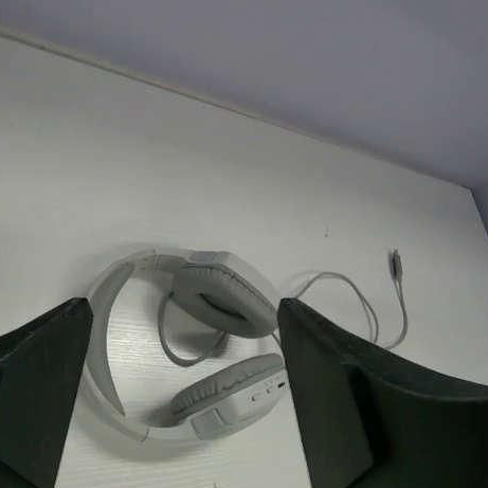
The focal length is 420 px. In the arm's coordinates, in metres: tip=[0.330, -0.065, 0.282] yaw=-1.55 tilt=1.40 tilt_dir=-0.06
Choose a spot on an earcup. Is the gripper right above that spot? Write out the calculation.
Earcup: at (241, 375)
Spot straight below the gripper: (60, 410)
Gap right in the picture ≈ 0.137 m
Gap up in the picture ≈ 0.026 m
Picture right, in the arm's axes = (cos(yaw), sin(yaw)) = (cos(-1.55), sin(-1.55)) = (0.021, -1.000)
Picture up, in the arm's axes = (-sin(yaw), cos(yaw)) = (1.000, 0.021)
Move = gap right × picture right + gap up × picture up = 0.137 × (0.021, -1.000) + 0.026 × (1.000, 0.021) = (0.029, -0.136) m
Target = tip + move = (0.330, -0.065) + (0.029, -0.136) = (0.359, -0.201) m
Distance to move = √(0.029² + (-0.136)²) = 0.139 m
Lined up (within 0.02 m)? 0.139 ≥ 0.02, so no
